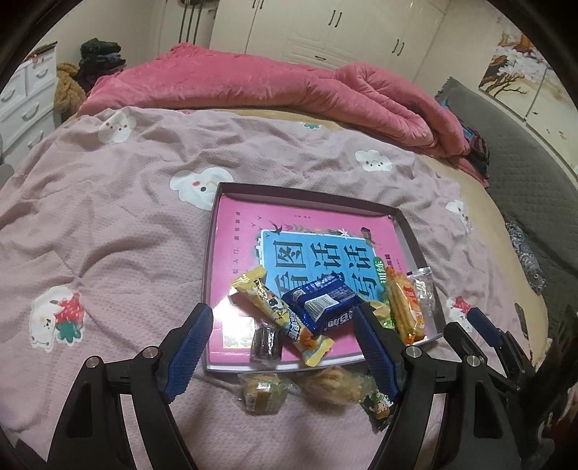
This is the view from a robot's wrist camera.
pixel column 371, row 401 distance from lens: 186 millimetres
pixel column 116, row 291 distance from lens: 188 millimetres
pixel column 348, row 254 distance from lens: 301 millimetres
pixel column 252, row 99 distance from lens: 516 millimetres
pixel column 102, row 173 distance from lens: 249 millimetres
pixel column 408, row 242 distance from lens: 333 millimetres
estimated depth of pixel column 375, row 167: 459 millimetres
